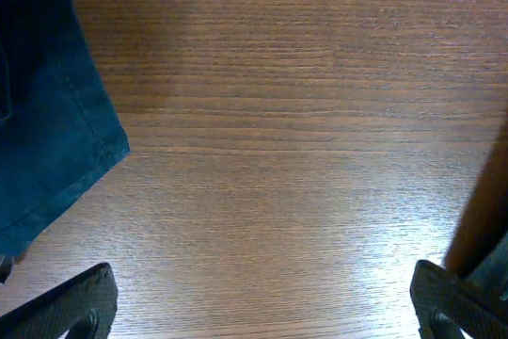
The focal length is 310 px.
<question>Where is the cloth at [46, 137] relative to my fingertips, in my own frame?
[A] right 85 mm; down 31 mm; forward 41 mm [B] right 85 mm; up 31 mm; forward 41 mm [C] left 85 mm; up 31 mm; forward 41 mm [D] left 85 mm; down 31 mm; forward 41 mm</question>
<answer>C</answer>
